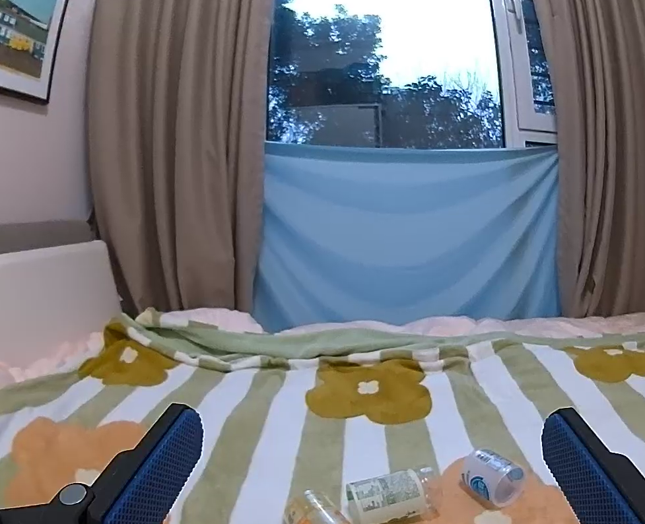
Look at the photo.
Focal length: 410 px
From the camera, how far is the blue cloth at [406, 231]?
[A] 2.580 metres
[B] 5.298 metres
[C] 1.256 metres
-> C
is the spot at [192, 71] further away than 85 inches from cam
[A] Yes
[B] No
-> B
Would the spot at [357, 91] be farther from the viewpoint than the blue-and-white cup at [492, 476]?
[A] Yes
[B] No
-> A
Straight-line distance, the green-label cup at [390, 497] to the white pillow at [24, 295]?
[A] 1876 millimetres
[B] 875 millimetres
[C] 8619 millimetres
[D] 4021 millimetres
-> B
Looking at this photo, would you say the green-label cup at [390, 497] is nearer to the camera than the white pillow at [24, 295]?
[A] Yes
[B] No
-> A
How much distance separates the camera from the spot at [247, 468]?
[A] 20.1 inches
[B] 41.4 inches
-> A
